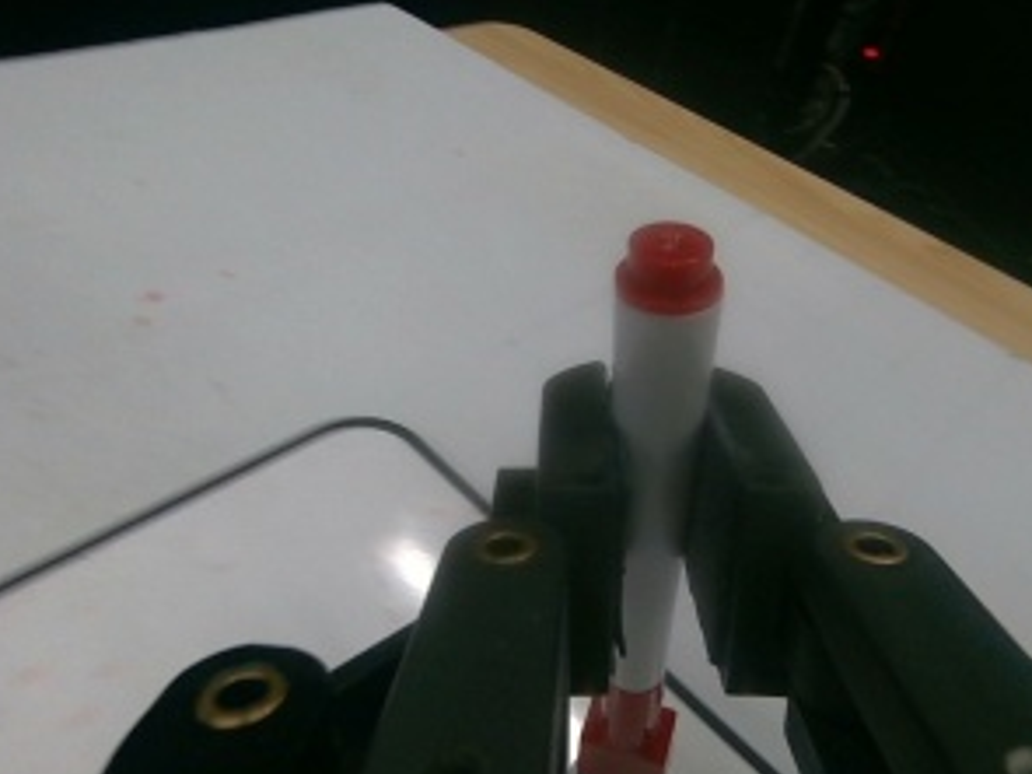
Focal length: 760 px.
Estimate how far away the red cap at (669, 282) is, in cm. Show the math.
Actual span ≈ 1.0 cm
Edge pixels: (669, 222), (669, 316)
Span in the image = 316 - 222 = 94 px
Depth = focal length * actual span / span in the image = 760 * 1.0 / 94 = 8.1 cm
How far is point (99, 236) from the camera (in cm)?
25.6
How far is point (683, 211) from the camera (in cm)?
33.0
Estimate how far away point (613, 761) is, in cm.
13.2
